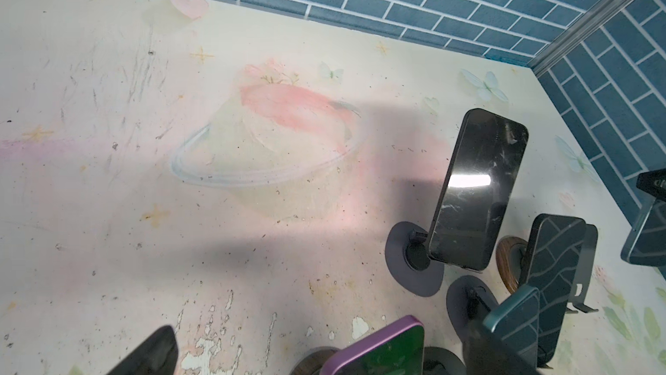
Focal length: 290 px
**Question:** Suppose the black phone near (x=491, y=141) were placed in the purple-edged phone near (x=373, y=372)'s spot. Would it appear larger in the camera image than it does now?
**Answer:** yes

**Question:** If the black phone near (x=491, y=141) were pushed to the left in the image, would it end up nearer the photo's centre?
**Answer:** yes

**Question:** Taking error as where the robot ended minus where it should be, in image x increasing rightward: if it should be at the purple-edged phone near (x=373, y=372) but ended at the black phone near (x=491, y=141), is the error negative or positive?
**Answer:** positive

